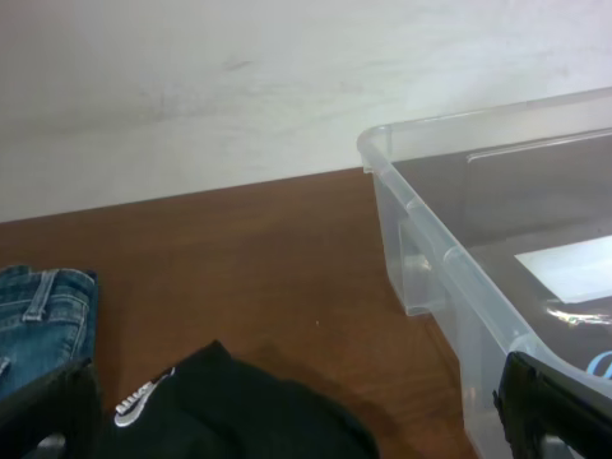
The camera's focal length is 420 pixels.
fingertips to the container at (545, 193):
371 mm
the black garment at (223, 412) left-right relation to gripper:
left
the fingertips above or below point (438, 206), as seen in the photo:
below
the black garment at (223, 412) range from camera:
238 mm
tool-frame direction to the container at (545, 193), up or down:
down
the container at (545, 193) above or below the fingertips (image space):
above
